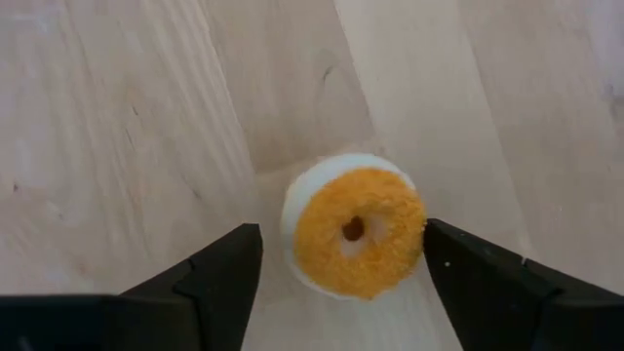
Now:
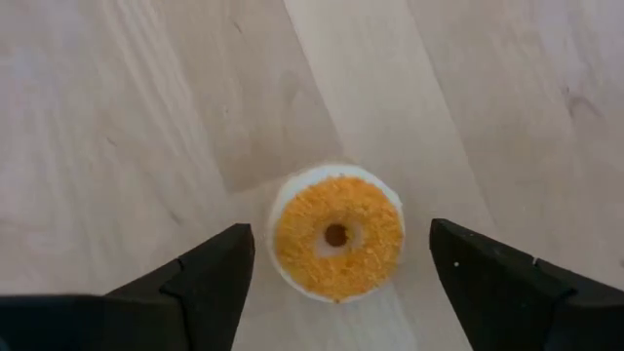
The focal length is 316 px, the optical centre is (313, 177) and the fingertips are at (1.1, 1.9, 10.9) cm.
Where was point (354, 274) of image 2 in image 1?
[382, 266]
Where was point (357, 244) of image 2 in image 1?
[383, 236]
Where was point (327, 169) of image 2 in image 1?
[350, 160]
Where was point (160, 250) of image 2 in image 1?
[182, 230]
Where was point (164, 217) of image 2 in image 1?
[187, 196]
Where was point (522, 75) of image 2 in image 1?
[565, 71]
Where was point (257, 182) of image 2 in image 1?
[286, 163]
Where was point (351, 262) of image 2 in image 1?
[377, 256]
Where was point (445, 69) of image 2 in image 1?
[487, 63]
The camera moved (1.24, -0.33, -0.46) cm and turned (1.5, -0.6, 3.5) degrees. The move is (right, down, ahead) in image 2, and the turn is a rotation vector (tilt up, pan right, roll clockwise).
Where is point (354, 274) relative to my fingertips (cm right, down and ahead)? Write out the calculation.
Same point in image 1: (382, 266)
Lens distortion: small
With the camera's turn undone = (382, 266) rotated by (-1.5, 0.6, -3.5) degrees = (392, 271)
Parallax in x = 392 − 354 = 38 px
Pixels from centre = 392 − 313 = 79 px
Depth = (focal length × move right − pixels from centre × move ahead) ÷ parallax = (316 × 1.24 − 79 × (-0.46)) ÷ 38 = (391.84 − (-36.34)) ÷ 38 = 428.18 ÷ 38 = 11.3 cm
Right of the camera = (x − centre x) × depth ÷ focal length = (354 − 313) × 11.3 ÷ 316 = 1.5 cm
Down from the camera = (y − centre y) × depth ÷ focal length = (274 − 177) × 11.3 ÷ 316 = 3.5 cm
Offset = (right, down, depth) − fingertips = (1.5, 3.5, 11.3) − (1.1, 1.9, 10.9) = (0.4, 1.6, 0.4) cm
Between the fingers? maybe
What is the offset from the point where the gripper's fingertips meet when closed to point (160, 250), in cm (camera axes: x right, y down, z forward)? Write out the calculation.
Same point in image 1: (182, 230)
Lens distortion: small
With the camera's turn undone = (182, 230) rotated by (-1.5, 0.6, -3.5) degrees = (189, 246)
Parallax in x = 189 − 160 = 29 px
Pixels from centre = 189 − 313 = -124 px
Depth = (focal length × move right − pixels from centre × move ahead) ÷ parallax = (316 × 1.24 − (-124) × (-0.46)) ÷ 29 = (391.84 − 57.04) ÷ 29 = 334.8 ÷ 29 = 11.5 cm
Right of the camera = (x − centre x) × depth ÷ focal length = (160 − 313) × 11.5 ÷ 316 = -5.6 cm
Down from the camera = (y − centre y) × depth ÷ focal length = (250 − 177) × 11.5 ÷ 316 = 2.7 cm
Offset = (right, down, depth) − fingertips = (-5.6, 2.7, 11.5) − (1.1, 1.9, 10.9) = (-6.7, 0.8, 0.6) cm
Between the fingers? no
